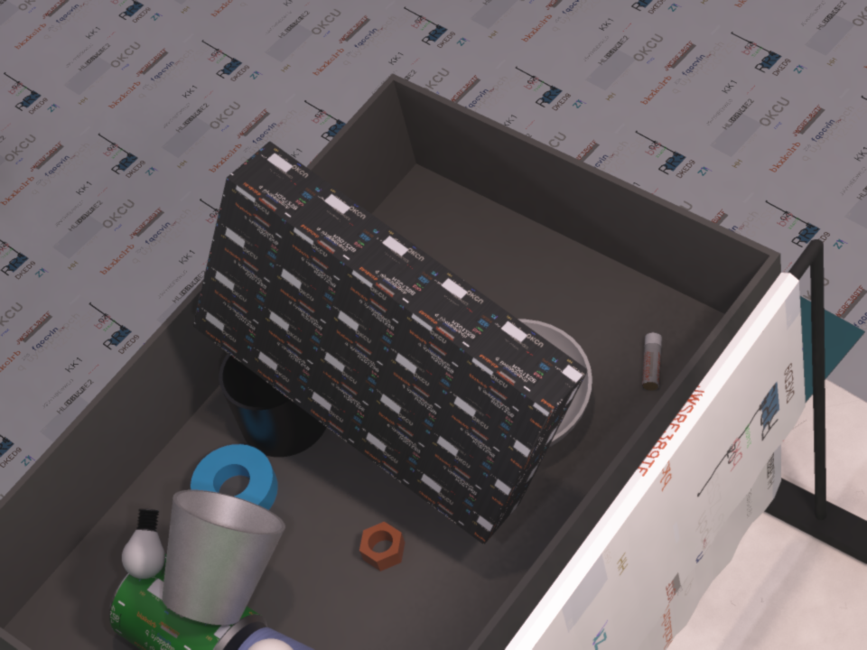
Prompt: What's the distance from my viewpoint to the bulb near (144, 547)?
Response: Approximately 5.0 feet.

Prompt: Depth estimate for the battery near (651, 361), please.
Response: The camera is 5.4 feet from the battery near (651, 361).

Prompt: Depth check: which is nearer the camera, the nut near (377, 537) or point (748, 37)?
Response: Should be the nut near (377, 537).

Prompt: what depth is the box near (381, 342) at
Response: 4.7 feet, roughly.

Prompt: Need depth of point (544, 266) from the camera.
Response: Estimated at 5.7 feet.

